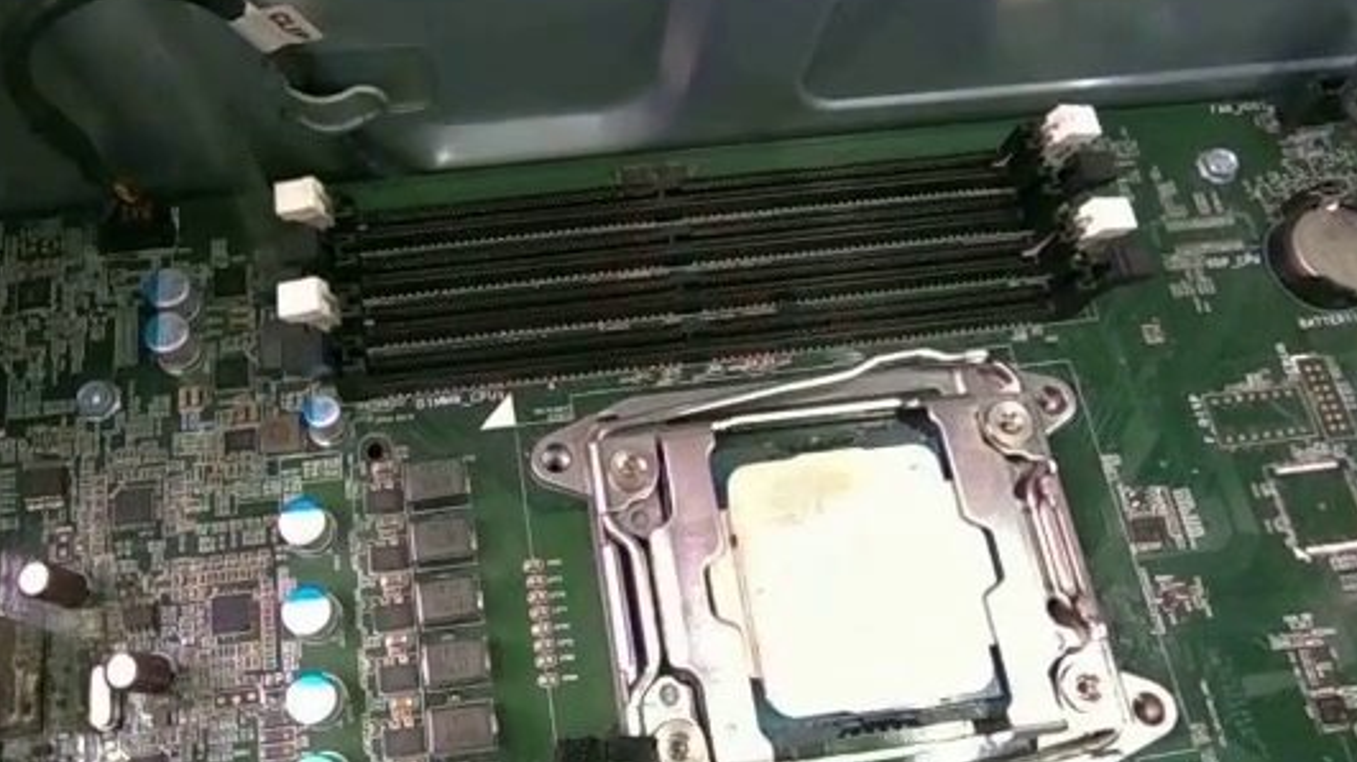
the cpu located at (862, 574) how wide around 4.4 cm
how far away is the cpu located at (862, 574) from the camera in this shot around 17.2 cm
